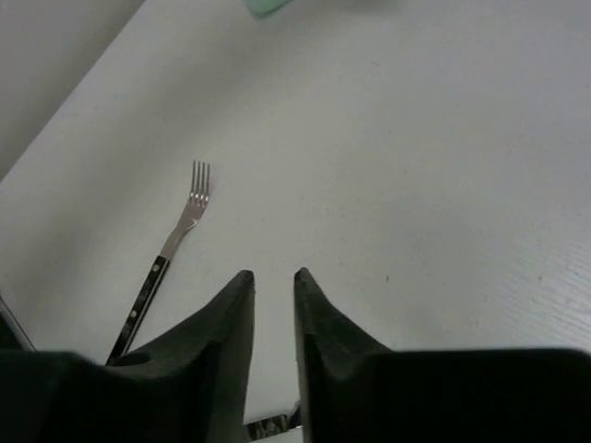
Compute the depth of point <137, 257> in camera coordinates. I need it in centimetres. -> It's about 42.6 cm away.
Compute the depth of point <15, 68> in camera coordinates. I need it in centimetres. -> It's about 55.8 cm away.
Compute the depth of point <479, 180> in camera coordinates. I need it in centimetres. -> It's about 32.1 cm away.
Compute the depth of point <290, 224> in camera coordinates. I need it in centimetres. -> It's about 37.2 cm away.
